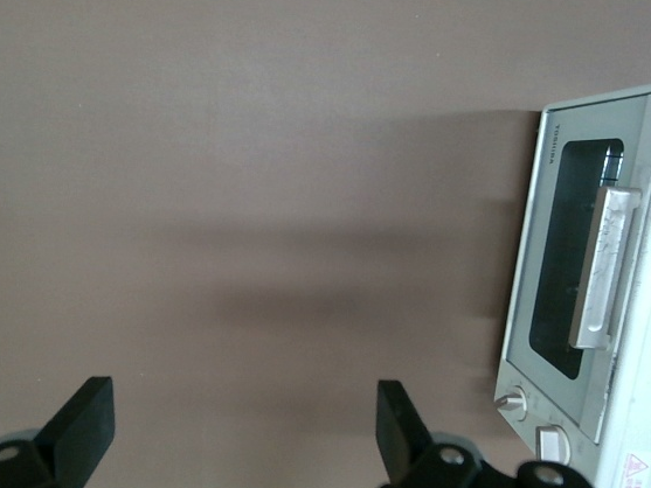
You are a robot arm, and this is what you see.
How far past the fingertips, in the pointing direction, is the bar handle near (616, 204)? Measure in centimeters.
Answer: The approach-axis offset between the TCP and the bar handle near (616, 204) is 20 cm.
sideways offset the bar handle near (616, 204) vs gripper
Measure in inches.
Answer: Centering the tool tip on the bar handle near (616, 204) calls for a sideways translation of 11 in to the right.
